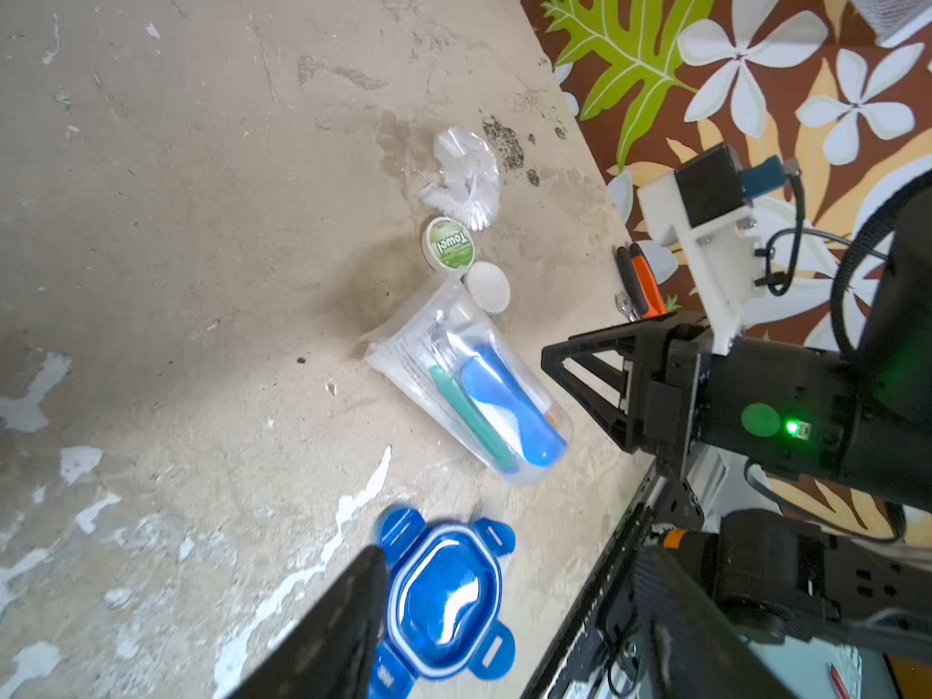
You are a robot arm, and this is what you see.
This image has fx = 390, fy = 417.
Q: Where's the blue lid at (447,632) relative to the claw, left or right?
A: left
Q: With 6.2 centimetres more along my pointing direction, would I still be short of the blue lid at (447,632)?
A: yes
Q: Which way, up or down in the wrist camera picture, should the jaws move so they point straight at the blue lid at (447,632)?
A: down
